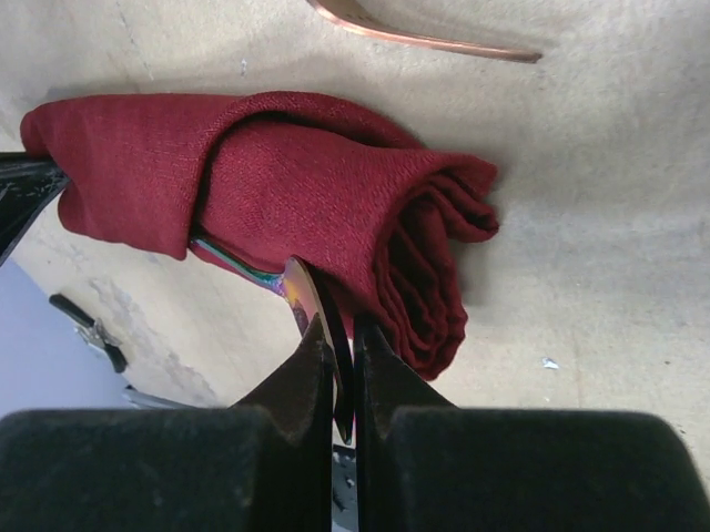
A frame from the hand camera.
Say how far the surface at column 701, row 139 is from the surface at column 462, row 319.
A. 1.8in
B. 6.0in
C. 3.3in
C
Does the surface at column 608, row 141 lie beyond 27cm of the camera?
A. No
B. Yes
A
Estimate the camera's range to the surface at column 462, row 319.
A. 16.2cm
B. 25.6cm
A
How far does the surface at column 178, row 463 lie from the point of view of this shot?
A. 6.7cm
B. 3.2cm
B
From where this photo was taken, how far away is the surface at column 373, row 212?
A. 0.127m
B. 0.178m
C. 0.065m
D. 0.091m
A
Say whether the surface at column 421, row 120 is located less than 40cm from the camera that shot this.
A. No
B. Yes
B
